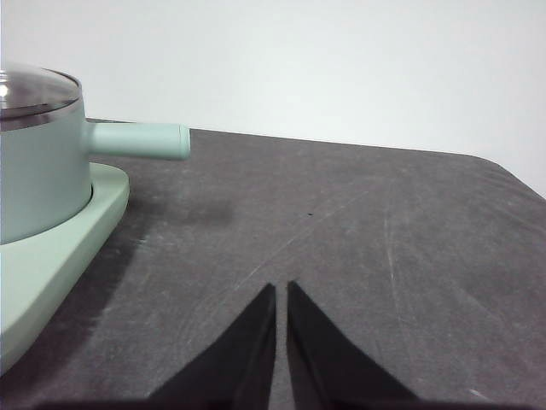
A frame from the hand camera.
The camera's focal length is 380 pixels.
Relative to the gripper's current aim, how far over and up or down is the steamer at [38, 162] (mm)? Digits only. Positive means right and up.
(-166, 2)

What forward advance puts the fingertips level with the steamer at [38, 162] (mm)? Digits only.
154

